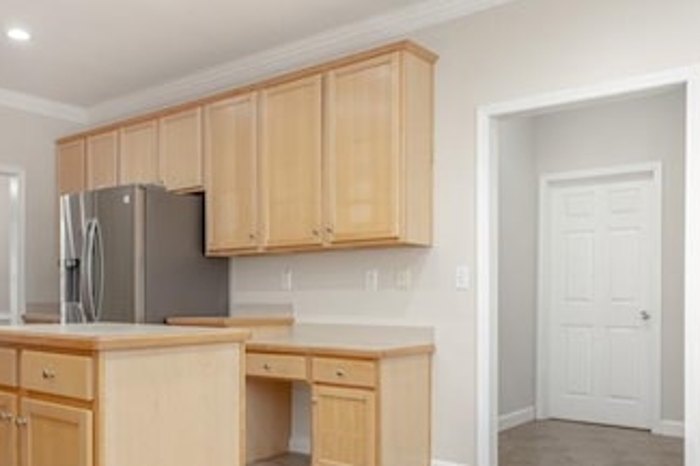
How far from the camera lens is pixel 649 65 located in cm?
346

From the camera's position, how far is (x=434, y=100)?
164 inches

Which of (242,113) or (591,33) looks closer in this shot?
(591,33)

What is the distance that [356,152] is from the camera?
4.03m

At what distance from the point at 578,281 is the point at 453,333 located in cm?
246

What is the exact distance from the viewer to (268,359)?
398cm

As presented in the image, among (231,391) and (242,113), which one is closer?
(231,391)

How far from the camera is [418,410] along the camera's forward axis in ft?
12.6

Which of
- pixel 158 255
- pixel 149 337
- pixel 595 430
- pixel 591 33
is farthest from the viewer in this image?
pixel 595 430

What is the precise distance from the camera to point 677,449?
4732 millimetres

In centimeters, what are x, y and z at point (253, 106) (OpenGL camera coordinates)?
(-64, 80, -453)

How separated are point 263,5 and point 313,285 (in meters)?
1.75

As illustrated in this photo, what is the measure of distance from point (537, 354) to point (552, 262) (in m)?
0.82

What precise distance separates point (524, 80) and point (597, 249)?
8.25ft

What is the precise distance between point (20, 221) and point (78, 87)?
1214mm

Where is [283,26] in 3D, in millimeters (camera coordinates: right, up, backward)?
(-428, 1265, -4426)

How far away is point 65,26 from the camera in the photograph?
4313 millimetres

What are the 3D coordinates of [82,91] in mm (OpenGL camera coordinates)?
(-2197, 1142, -5644)

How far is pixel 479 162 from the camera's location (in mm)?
3944

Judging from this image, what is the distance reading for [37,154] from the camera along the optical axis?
18.9ft

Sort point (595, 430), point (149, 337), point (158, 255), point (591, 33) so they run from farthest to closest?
1. point (595, 430)
2. point (158, 255)
3. point (591, 33)
4. point (149, 337)

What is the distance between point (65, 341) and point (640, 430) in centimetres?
480

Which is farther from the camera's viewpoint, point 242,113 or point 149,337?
point 242,113
